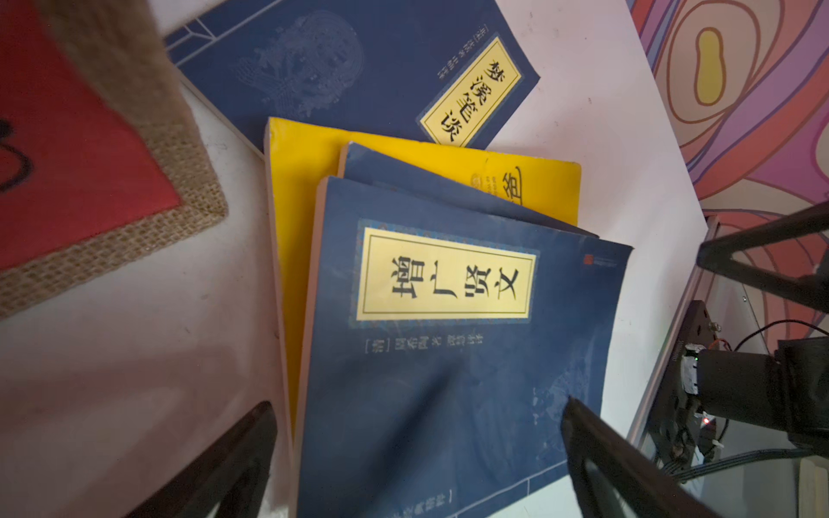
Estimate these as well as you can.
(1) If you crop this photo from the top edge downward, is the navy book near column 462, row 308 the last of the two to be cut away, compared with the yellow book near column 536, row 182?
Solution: yes
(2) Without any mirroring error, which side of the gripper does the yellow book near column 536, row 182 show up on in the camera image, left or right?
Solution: right
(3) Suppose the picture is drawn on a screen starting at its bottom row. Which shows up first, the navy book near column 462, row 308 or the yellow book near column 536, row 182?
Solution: the navy book
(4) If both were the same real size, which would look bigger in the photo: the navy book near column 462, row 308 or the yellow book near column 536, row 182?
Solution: the navy book
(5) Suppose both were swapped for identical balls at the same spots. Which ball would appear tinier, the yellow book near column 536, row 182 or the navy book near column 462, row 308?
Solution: the yellow book
